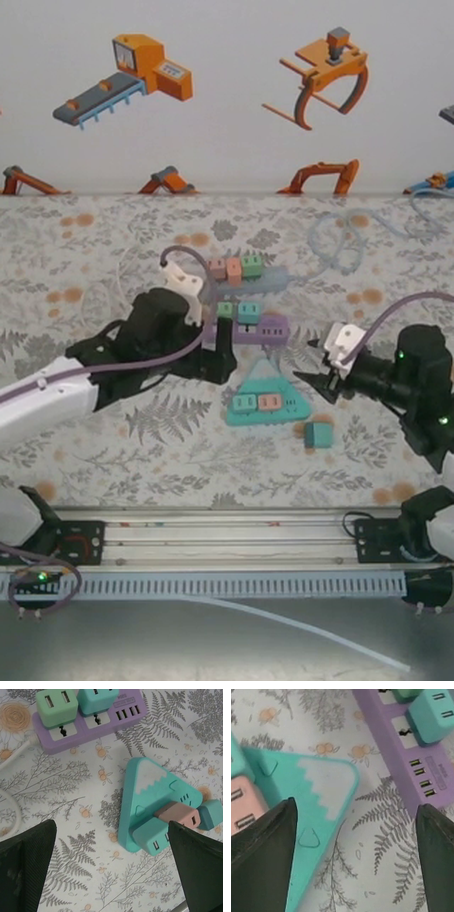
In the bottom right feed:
the teal triangular socket @ <321, 779> depth from viewpoint: 11.6 in.
the pink plug @ <241, 802> z-depth: 9.4 in.
larger camera distance the point at <279, 690> or the point at <328, 762>: The point at <279, 690>.
